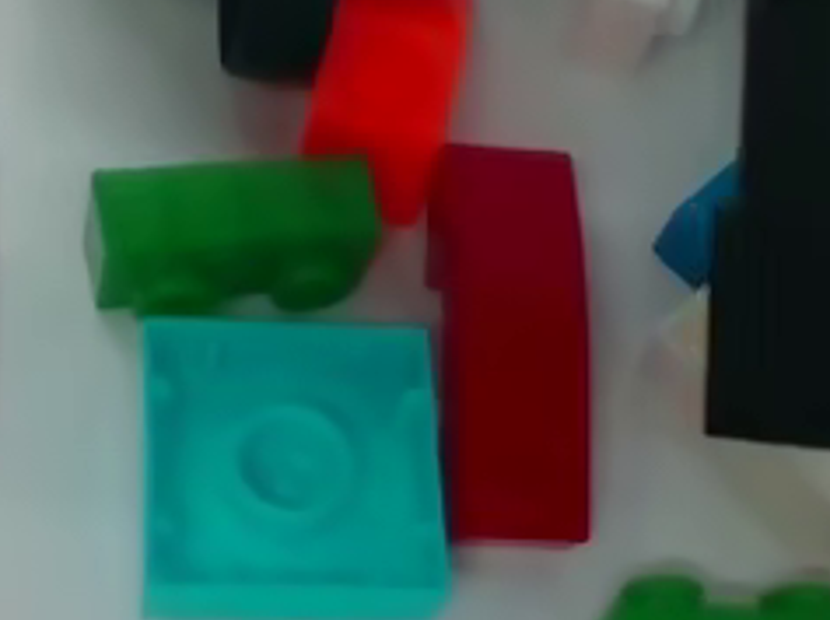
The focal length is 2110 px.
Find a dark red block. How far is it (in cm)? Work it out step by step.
Location: (516, 345)
Endpoints: (439, 345), (590, 345)
Span in pixels = 590 - 439 = 151 px
True span ~ 1.7 cm
Distance from the camera = focal length * true span / span in pixels = 2110 * 1.7 / 151 = 23.8 cm
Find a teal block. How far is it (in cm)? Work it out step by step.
Location: (292, 467)
Endpoints: (141, 469), (439, 469)
Span in pixels = 439 - 141 = 298 px
True span ~ 3.2 cm
Distance from the camera = focal length * true span / span in pixels = 2110 * 3.2 / 298 = 22.7 cm
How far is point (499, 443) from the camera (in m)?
0.233
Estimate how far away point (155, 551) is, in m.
0.218
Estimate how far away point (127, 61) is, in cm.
25.7
